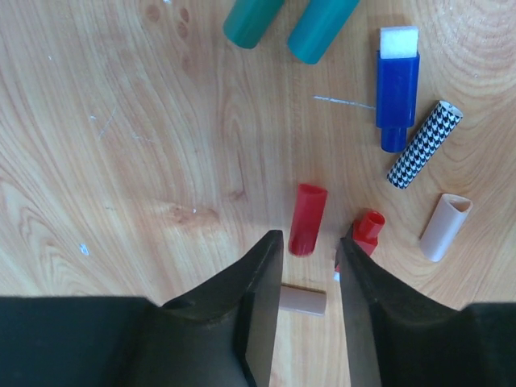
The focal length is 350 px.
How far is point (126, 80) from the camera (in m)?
0.14
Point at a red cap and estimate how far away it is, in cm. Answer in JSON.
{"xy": [310, 201], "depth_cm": 14.9}
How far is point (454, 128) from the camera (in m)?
0.13
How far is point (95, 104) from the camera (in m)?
0.14
